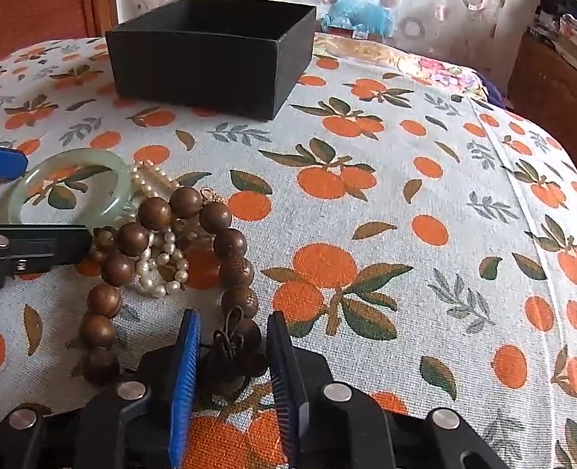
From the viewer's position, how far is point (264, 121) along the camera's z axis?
0.23 meters

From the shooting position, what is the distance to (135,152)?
0.637 ft

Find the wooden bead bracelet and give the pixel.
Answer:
(171, 245)

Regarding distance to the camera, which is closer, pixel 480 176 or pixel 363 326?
pixel 363 326

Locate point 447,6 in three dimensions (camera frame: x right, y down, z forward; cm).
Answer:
(91.8, -121.2, 152.4)

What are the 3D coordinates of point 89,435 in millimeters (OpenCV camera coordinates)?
(-39, 41, 56)

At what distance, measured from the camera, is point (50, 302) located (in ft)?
0.40

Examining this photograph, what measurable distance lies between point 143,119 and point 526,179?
11.01 inches

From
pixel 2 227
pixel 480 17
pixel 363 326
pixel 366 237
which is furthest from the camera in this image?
pixel 480 17

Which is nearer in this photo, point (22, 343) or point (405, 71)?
point (22, 343)

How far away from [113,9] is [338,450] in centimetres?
250.9

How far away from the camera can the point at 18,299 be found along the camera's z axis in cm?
12.0

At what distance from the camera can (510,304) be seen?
5.89 inches

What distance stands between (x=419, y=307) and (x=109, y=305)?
0.406 feet

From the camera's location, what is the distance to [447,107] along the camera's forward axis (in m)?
0.28

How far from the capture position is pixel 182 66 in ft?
0.68

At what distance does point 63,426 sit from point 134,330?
6.1 cm

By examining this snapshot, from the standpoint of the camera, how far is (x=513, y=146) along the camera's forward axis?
0.26 metres
